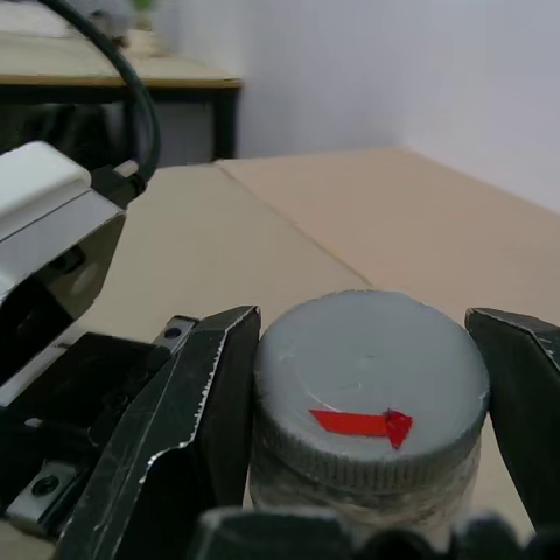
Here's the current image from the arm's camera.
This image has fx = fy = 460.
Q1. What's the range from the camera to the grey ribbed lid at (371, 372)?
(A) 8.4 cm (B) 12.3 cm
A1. A

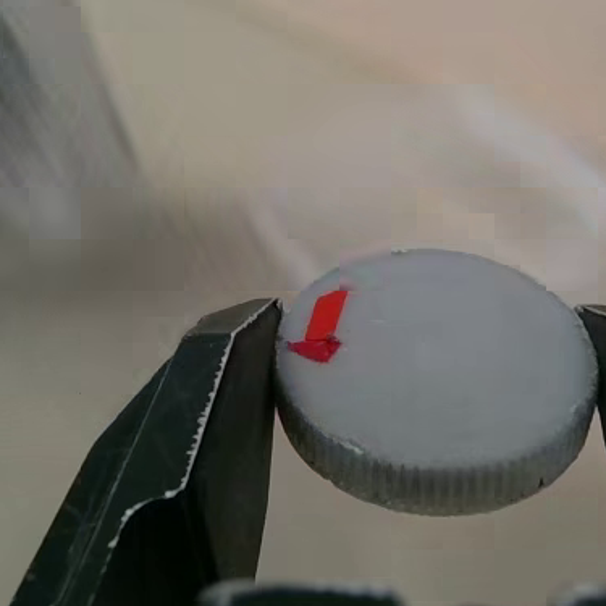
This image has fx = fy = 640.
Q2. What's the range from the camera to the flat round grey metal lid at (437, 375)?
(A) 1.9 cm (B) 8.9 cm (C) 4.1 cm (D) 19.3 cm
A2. B

